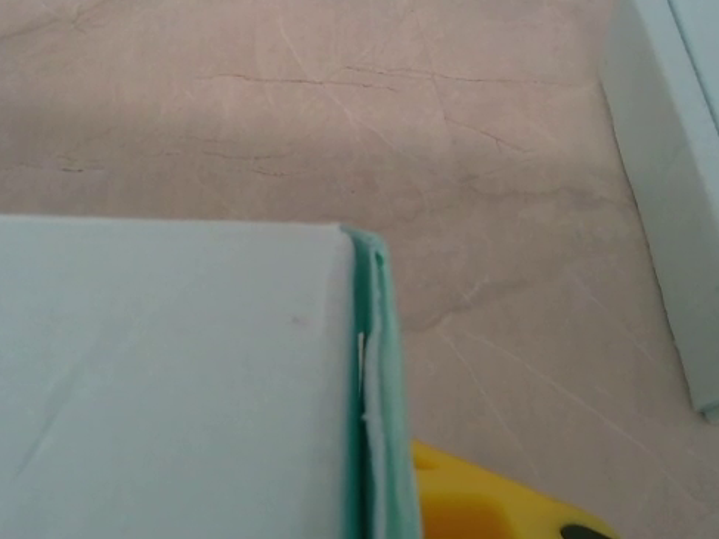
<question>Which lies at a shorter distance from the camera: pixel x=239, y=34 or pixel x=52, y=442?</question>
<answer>pixel x=52, y=442</answer>
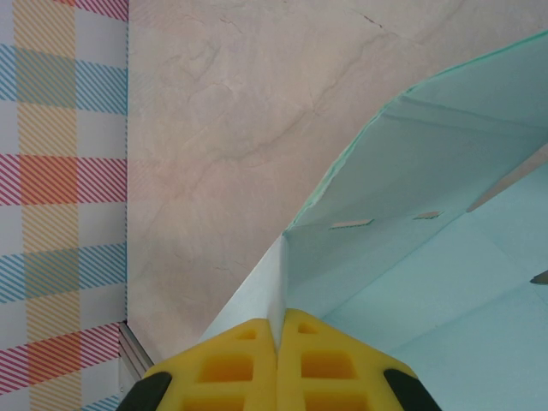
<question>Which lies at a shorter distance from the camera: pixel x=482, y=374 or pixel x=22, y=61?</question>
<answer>pixel x=482, y=374</answer>
